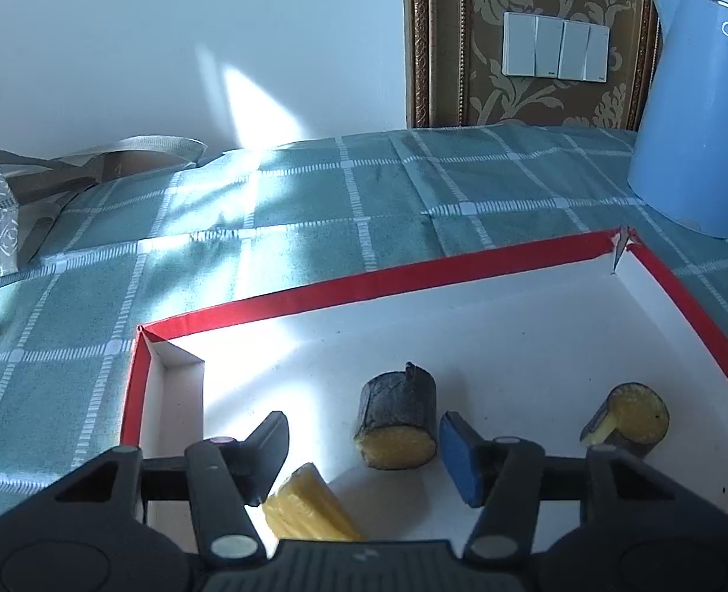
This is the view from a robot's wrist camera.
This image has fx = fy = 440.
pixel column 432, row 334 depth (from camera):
25 centimetres.
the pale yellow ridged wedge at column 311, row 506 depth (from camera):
14 centimetres.
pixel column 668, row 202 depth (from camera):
35 centimetres.
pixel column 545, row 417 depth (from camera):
20 centimetres.
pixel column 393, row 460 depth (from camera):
18 centimetres.
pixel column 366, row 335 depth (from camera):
25 centimetres.
